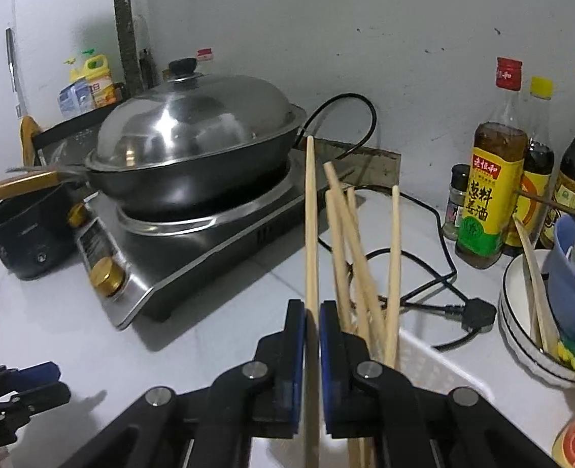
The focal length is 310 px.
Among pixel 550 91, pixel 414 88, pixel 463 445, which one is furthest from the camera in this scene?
pixel 414 88

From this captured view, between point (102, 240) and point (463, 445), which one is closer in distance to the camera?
point (463, 445)

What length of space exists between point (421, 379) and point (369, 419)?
0.402ft

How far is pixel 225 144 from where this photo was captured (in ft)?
1.07

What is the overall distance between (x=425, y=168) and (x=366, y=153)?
0.11 metres

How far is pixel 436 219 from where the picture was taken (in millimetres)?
454

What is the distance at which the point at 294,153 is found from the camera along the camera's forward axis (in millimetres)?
499

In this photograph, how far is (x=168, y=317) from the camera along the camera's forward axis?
0.35 m

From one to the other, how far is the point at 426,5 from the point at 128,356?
0.61 metres

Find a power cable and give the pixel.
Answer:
(451, 292)

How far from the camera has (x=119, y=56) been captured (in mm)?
862

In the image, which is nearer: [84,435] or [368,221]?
[84,435]

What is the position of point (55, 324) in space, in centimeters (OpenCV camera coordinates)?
(-33.9, 13.1, 34.3)

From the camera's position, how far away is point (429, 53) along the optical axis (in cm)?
36.9

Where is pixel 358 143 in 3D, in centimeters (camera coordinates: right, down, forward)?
(11.8, -15.2, 49.6)

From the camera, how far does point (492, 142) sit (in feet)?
0.89

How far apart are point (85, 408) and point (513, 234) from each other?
1.836ft

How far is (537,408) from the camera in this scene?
183 millimetres

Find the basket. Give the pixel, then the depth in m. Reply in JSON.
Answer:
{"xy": [427, 363], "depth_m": 0.154}
